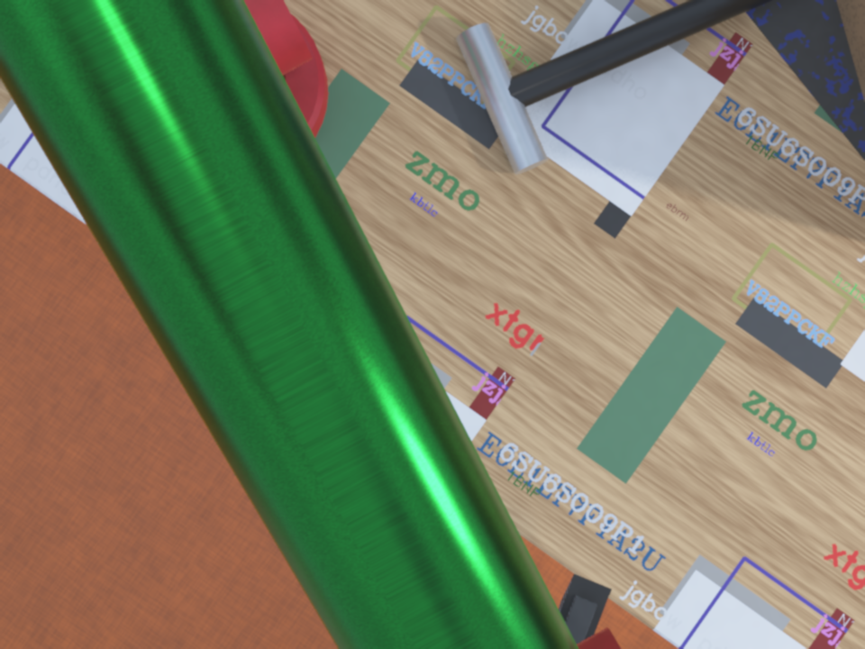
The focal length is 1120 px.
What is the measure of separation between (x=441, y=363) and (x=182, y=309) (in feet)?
1.687

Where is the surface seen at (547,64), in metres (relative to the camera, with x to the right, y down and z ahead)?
(0.084, -0.191, 0.826)

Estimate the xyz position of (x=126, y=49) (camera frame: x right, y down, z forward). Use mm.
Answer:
(-85, -76, 311)

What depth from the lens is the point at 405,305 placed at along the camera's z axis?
33.24 inches

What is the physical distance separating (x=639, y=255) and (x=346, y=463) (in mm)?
537

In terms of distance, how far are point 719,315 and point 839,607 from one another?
235 millimetres

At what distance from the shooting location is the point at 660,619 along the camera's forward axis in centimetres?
83.8

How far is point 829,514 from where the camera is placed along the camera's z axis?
0.840 m

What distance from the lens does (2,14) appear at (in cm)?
31.1

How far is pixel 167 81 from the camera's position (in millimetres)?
315

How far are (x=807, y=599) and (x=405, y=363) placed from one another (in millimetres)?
590

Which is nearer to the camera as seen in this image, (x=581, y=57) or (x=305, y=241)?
(x=305, y=241)

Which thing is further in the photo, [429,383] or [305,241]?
[429,383]

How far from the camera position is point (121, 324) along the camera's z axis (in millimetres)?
1691

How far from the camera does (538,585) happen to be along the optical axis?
0.399 metres

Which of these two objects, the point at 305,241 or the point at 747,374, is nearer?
the point at 305,241

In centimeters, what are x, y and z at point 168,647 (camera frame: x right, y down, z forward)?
(-39.5, 48.3, 167.9)

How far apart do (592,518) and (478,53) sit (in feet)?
1.163

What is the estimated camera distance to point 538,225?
0.846 metres

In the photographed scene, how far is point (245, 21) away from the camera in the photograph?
1.114 ft

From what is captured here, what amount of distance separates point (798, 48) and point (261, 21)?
1.412 ft

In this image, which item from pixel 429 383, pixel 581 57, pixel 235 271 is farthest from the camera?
pixel 581 57

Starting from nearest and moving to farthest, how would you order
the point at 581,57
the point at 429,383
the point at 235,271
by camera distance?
the point at 235,271 < the point at 429,383 < the point at 581,57
